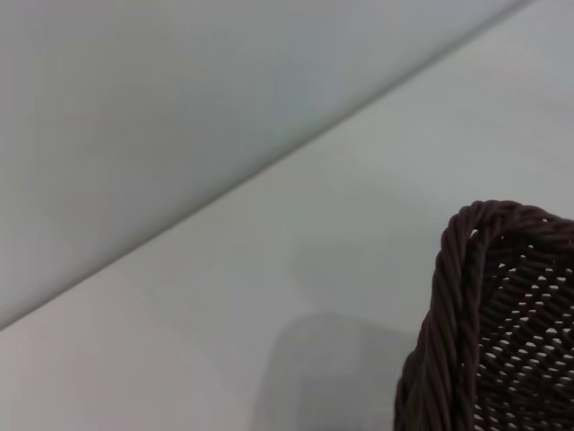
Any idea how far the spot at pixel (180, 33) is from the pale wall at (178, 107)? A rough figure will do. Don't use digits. Fifty millimetres.
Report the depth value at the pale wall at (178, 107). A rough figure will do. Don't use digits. Three hundred thirty-eight millimetres.
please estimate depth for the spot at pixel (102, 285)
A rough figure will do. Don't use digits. Three hundred sixty-two millimetres.
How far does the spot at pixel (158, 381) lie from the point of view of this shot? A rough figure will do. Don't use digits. Three hundred twenty-four millimetres.
